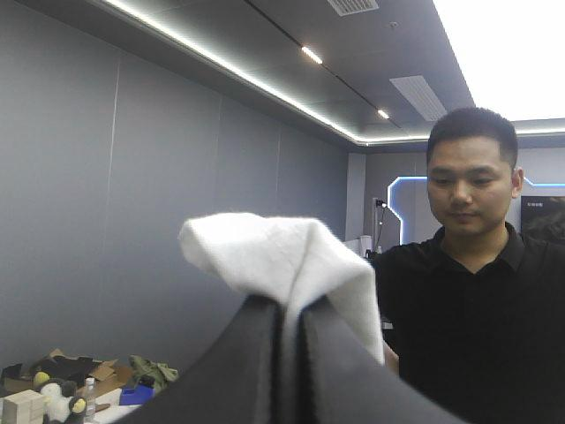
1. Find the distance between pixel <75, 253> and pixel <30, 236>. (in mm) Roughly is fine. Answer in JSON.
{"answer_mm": 133}
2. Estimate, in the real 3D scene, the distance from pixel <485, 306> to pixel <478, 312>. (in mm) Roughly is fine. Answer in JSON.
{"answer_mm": 18}
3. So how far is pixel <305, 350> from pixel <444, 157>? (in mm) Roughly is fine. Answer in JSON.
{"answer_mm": 706}
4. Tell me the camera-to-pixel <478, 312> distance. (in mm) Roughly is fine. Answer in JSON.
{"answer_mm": 779}
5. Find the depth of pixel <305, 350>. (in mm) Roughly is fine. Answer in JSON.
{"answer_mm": 84}
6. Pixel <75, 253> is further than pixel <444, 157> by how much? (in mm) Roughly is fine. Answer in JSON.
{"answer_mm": 458}
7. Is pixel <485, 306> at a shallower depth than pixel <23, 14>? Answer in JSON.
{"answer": true}
